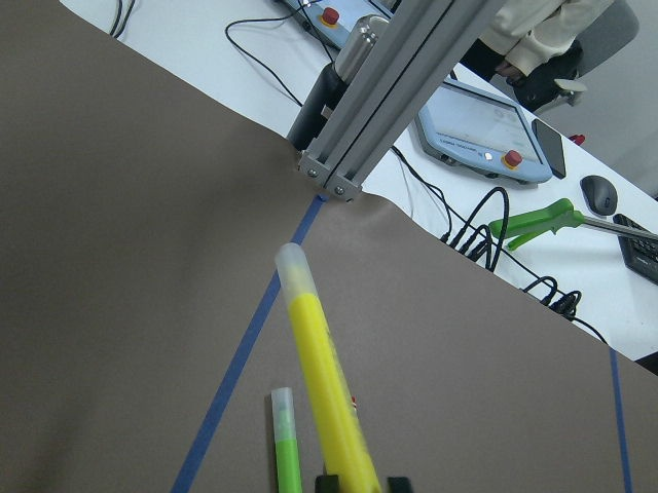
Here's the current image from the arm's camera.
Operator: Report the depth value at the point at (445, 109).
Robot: 86.9 centimeters
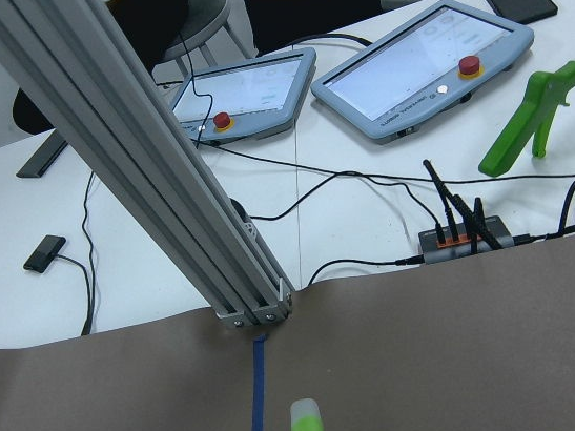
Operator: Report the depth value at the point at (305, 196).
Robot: 72.5 centimeters
